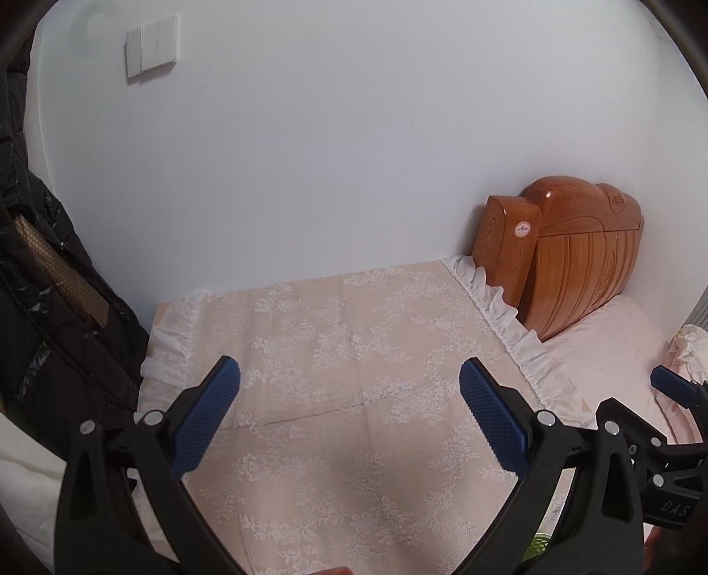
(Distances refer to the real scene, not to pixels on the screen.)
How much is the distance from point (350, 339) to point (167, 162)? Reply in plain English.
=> About 0.443 m.
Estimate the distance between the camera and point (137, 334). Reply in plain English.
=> Maybe 0.370 m.
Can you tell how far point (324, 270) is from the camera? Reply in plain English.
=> Point (324, 270) sits about 0.572 m away.
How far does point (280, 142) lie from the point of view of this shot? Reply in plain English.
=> It's 0.392 m away.
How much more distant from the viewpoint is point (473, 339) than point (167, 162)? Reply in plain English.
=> Looks like 0.114 m.
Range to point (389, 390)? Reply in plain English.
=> The depth is 0.388 m.
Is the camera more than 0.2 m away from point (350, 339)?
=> Yep.
